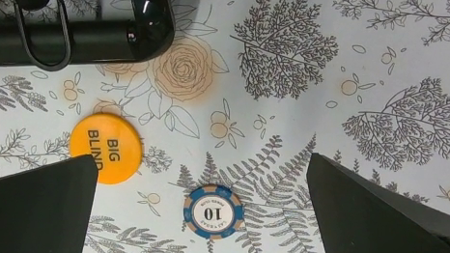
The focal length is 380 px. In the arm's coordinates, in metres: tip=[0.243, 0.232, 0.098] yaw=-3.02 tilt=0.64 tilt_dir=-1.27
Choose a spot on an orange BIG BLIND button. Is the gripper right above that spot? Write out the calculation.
Orange BIG BLIND button: pixel (105, 136)
Spot straight below the gripper: (219, 114)
Gap right in the picture ≈ -0.074 m
Gap up in the picture ≈ -0.016 m
Picture right, in the arm's axes = (cos(yaw), sin(yaw)) = (cos(-3.02), sin(-3.02)) = (-0.993, -0.121)
Picture up, in the arm's axes = (-sin(yaw), cos(yaw)) = (0.121, -0.993)
Move = gap right × picture right + gap up × picture up = -0.074 × (-0.993, -0.121) + (-0.016) × (0.121, -0.993) = (0.072, 0.025) m
Target = tip + move = (0.243, 0.232) + (0.072, 0.025) = (0.315, 0.257) m
Length of the move = √(0.072² + 0.025²) = 0.076 m
Lined up (within 0.02 m)? 0.076 ≥ 0.02, so no
